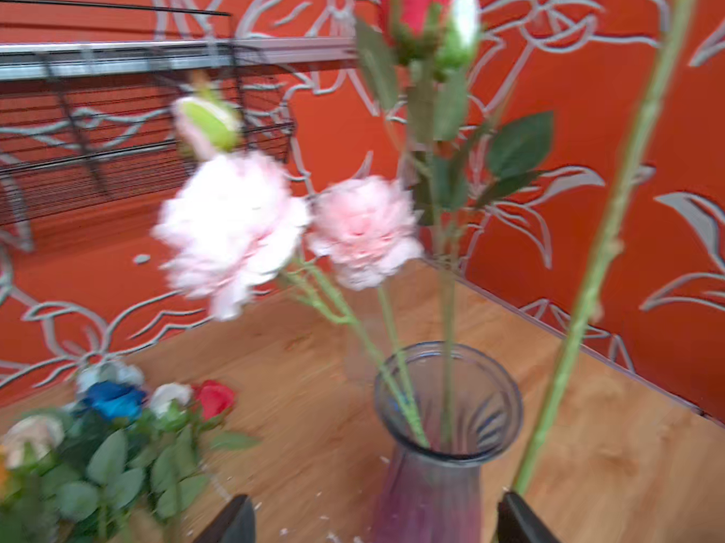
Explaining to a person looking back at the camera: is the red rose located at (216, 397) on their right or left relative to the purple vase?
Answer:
right
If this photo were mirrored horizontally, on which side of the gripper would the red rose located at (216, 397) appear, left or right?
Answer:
right
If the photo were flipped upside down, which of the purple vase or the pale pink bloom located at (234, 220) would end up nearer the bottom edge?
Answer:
the pale pink bloom
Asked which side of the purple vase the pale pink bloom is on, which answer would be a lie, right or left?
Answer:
right
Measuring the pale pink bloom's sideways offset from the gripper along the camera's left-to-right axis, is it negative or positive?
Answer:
negative
